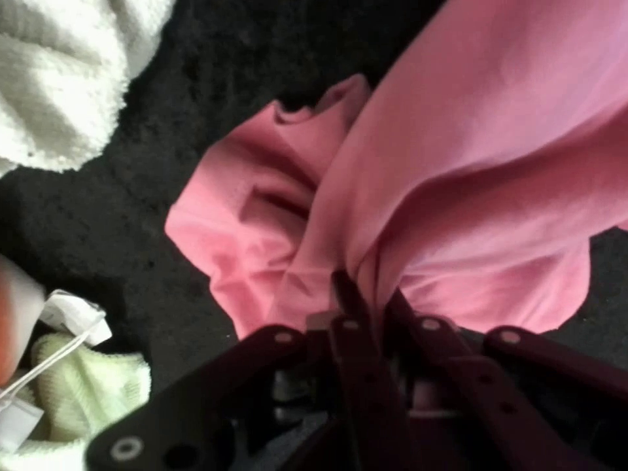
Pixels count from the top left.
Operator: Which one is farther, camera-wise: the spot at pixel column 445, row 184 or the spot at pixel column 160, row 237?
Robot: The spot at pixel column 160, row 237
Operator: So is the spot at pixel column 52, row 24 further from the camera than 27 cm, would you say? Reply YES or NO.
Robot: NO
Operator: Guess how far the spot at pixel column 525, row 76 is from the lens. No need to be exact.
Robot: About 14 cm
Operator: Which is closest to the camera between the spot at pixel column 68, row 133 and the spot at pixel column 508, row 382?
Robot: The spot at pixel column 508, row 382
